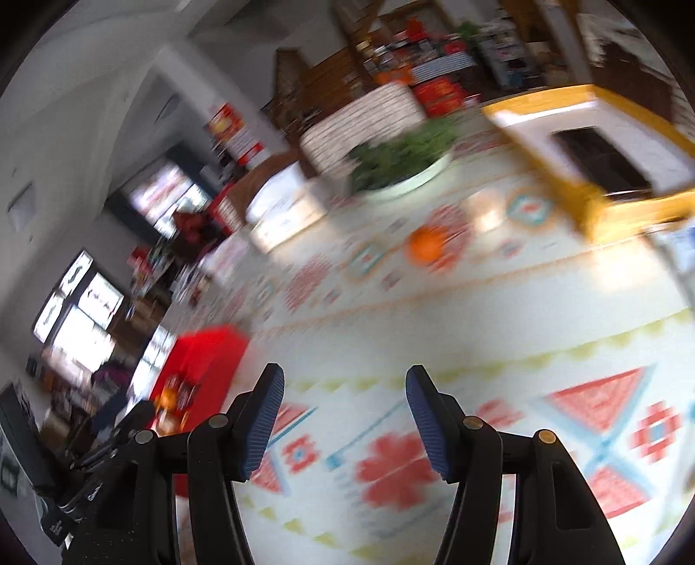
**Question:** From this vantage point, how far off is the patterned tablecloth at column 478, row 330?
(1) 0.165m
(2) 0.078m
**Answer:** (1)

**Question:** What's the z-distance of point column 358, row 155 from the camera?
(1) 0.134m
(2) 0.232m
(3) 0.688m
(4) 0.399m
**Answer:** (4)

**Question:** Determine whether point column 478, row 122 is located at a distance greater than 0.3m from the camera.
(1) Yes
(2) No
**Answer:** (1)

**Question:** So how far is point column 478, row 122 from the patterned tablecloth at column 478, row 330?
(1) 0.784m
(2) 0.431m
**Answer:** (2)

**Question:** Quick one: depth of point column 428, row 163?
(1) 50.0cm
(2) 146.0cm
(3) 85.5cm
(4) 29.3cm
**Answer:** (4)

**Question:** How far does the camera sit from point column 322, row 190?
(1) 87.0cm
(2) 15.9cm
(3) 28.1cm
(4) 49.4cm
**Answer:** (4)

